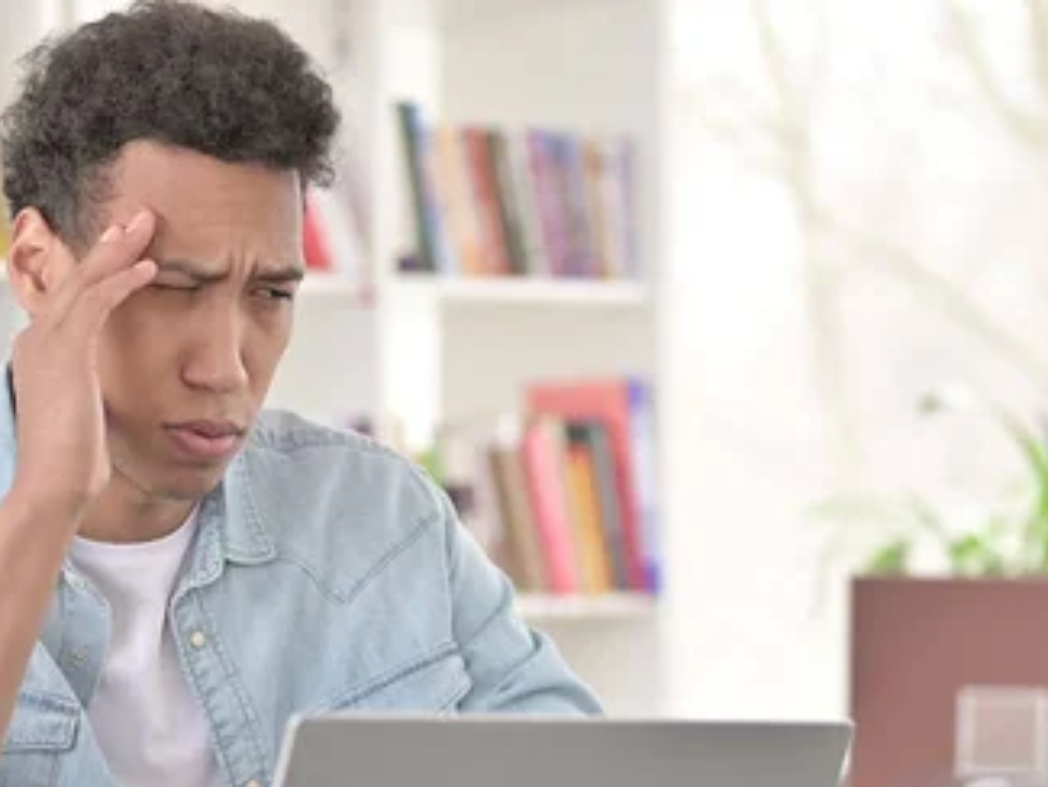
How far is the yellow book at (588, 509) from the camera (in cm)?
379.5
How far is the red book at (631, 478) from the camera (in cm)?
380.9
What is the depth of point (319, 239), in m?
3.605
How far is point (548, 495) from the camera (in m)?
3.766
